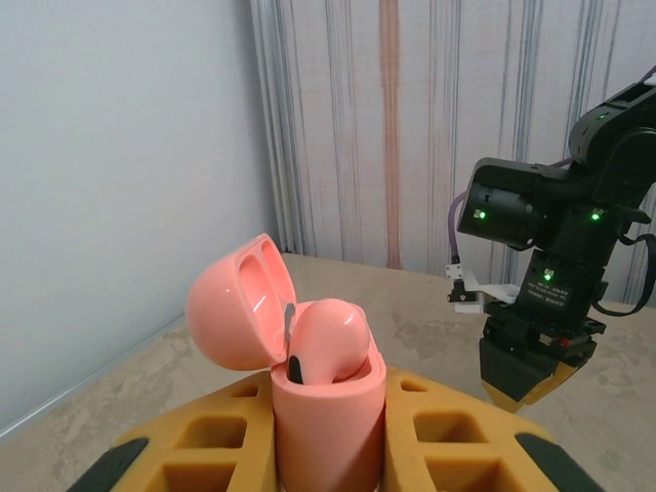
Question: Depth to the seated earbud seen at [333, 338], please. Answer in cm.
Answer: 7.4 cm

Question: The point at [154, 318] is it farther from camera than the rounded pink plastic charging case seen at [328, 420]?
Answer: Yes

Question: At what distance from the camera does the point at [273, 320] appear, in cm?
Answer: 8.1 cm

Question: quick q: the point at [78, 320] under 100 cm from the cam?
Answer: Yes

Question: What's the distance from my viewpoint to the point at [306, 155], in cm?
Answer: 85.8 cm

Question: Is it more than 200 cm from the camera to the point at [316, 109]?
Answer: No

